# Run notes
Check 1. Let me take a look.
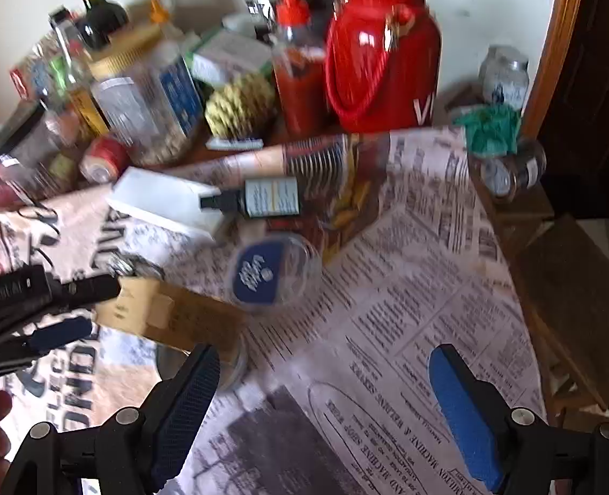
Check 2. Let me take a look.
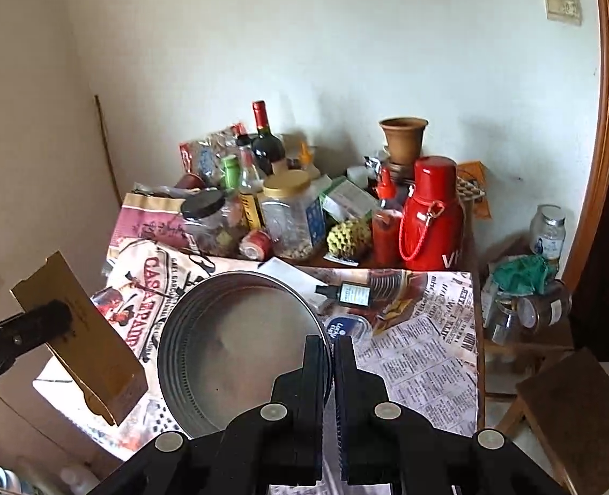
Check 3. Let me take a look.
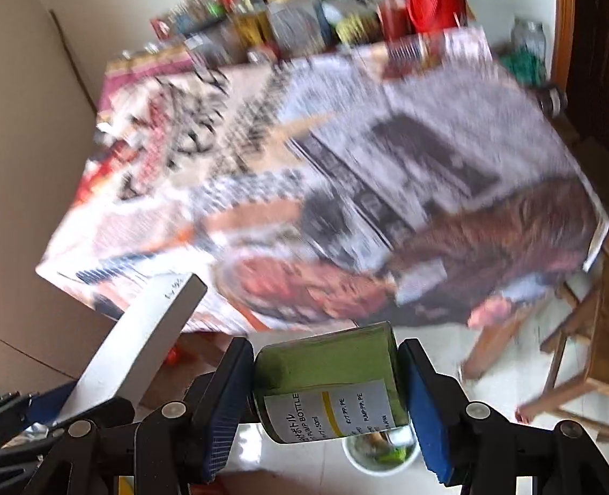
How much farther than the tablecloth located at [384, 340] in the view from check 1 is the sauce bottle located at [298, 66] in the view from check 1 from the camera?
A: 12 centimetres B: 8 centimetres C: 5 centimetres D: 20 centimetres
B
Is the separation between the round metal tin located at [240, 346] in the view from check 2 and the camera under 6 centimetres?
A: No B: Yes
A
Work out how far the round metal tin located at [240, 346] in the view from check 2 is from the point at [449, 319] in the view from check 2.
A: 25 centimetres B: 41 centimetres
B
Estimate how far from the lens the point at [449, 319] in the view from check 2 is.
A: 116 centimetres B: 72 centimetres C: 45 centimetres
C
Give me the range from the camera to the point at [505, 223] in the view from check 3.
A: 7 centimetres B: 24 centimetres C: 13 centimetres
B
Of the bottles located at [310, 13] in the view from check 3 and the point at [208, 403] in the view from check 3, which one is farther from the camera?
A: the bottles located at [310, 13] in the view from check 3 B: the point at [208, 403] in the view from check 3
A
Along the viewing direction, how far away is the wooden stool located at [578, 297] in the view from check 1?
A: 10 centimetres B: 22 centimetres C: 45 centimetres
C
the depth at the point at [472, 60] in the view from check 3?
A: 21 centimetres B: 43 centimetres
B
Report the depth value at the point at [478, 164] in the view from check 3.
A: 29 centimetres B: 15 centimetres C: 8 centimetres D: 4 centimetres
A
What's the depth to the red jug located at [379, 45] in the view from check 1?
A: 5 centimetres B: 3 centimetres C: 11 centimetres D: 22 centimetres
D
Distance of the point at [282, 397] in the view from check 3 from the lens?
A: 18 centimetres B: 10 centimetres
B
